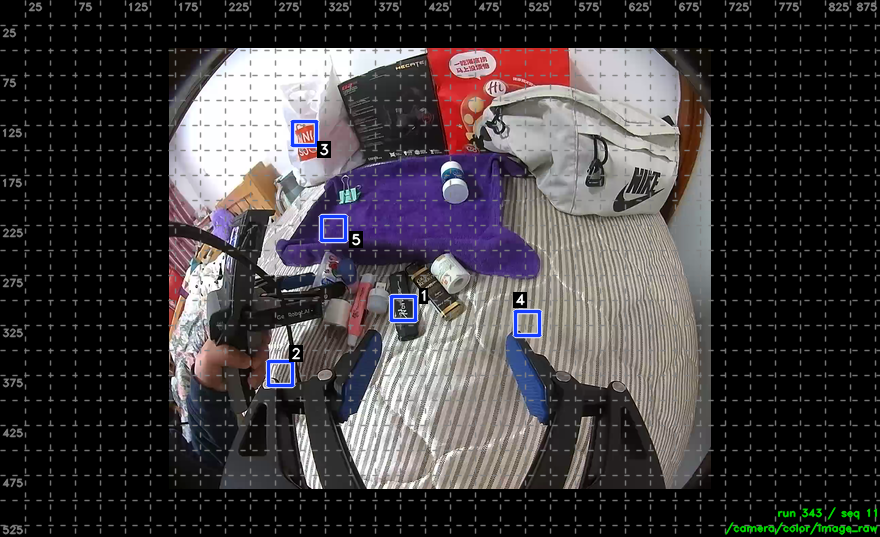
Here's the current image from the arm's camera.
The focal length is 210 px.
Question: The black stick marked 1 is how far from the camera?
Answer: 21.0 cm

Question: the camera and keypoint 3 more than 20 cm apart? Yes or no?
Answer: yes

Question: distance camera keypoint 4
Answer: 18.9 cm

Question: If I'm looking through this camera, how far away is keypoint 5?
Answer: 31.9 cm

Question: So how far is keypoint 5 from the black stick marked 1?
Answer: 22.0 cm

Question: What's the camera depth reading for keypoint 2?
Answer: 19.6 cm

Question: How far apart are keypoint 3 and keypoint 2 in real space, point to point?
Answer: 47.4 cm

